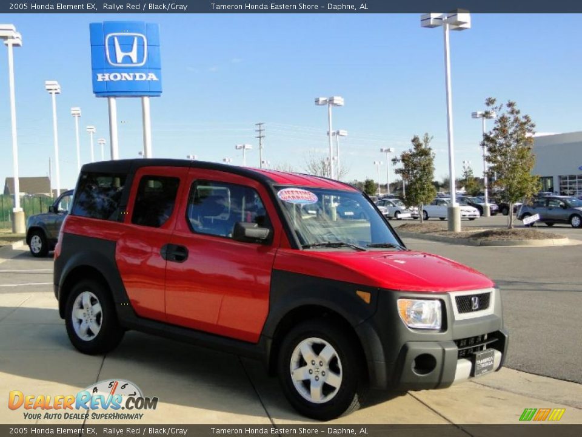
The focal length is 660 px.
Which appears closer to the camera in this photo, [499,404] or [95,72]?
[499,404]

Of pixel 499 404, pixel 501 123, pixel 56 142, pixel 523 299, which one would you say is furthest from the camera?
pixel 56 142

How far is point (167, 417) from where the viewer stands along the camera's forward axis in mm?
5004

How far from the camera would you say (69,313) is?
694 centimetres

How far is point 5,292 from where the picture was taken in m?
11.7

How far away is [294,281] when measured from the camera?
5.16 meters

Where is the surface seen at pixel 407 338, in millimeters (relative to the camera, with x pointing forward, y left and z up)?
(4742, -845, -871)

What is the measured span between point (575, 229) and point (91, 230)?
29.5 m

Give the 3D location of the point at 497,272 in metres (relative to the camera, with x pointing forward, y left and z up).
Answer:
(14.91, -4.70, -1.22)

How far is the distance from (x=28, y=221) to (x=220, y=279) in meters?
15.4

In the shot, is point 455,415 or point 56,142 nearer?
point 455,415

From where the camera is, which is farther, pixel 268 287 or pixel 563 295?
pixel 563 295

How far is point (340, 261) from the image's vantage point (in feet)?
16.7

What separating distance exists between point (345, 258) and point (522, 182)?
71.0 feet

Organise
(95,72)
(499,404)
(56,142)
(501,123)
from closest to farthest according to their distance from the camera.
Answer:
(499,404), (95,72), (501,123), (56,142)

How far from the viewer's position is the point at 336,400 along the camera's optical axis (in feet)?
16.1

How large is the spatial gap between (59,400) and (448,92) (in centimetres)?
2652

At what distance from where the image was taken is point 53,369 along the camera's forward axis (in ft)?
20.4

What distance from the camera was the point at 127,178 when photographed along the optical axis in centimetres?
679

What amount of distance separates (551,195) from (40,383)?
3314cm

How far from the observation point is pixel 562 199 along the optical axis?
33.7m

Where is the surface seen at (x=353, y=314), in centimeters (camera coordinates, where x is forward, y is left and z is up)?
(482, -46, -70)

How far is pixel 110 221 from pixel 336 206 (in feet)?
7.83
